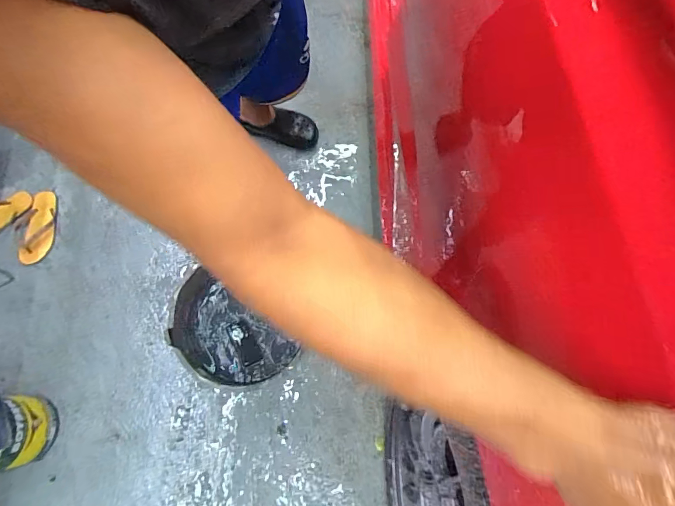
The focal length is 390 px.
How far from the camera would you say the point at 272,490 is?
3.230ft

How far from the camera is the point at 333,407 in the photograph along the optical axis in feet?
3.48

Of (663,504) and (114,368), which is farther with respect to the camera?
(114,368)

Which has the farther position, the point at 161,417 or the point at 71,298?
the point at 71,298

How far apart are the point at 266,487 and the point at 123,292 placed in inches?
25.88

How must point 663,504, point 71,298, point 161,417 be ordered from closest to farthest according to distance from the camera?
1. point 663,504
2. point 161,417
3. point 71,298

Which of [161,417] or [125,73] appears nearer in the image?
[125,73]

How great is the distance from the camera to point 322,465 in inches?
40.12

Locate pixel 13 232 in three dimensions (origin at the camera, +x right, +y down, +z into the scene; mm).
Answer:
(-1003, -62, 1133)

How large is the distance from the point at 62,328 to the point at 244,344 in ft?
1.97

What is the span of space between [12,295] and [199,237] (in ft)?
4.20

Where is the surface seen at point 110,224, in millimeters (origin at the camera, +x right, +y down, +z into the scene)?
(-699, -87, 1151)

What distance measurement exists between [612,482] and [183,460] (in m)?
1.00

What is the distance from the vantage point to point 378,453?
1.04 meters

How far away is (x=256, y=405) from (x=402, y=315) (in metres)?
0.90

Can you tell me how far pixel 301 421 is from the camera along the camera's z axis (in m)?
1.04

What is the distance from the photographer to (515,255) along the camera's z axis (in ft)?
1.95

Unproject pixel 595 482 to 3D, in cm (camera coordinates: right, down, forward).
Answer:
(14.2, 12.8, 23.6)

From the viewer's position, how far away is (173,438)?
98.7cm

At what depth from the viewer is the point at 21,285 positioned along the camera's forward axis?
3.653 ft

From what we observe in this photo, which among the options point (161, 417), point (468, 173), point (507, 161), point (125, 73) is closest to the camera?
point (125, 73)

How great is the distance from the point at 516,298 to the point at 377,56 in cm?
82.9

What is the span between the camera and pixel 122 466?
97.0 centimetres
